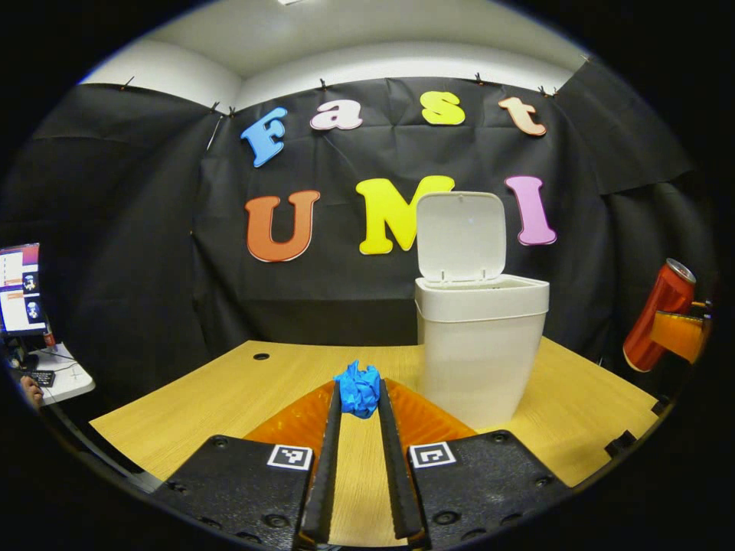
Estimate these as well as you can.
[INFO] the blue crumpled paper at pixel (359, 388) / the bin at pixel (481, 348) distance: 20.0 cm
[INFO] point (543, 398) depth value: 32.5 cm
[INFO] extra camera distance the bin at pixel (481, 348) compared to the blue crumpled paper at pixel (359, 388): 13.6 cm
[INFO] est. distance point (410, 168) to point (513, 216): 38.7 cm
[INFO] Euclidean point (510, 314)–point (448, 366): 10.6 cm
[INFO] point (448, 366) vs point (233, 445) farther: Point (448, 366)
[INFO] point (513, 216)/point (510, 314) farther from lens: Point (513, 216)
